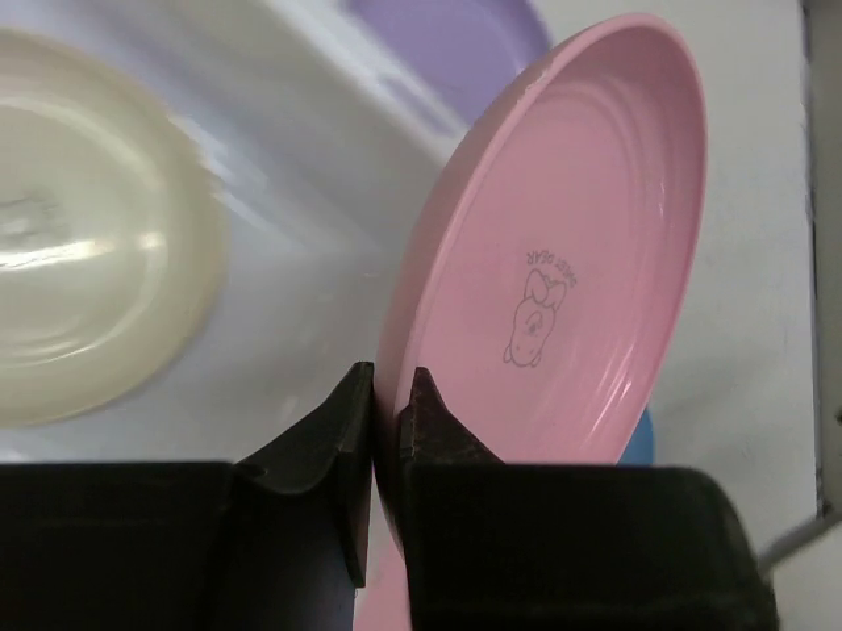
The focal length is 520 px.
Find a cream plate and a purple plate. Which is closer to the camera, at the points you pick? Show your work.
Cream plate: pixel (80, 249), depth: about 29.9 cm
Purple plate: pixel (447, 38), depth: about 39.2 cm
Depths: 29.9 < 39.2
Answer: cream plate
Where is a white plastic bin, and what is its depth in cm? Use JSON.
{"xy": [303, 199], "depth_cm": 35.2}
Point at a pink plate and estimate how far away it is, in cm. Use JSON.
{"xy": [567, 264], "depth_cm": 20.5}
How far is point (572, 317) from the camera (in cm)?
22.1
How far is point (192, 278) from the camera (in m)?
0.330
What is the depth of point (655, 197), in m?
0.224
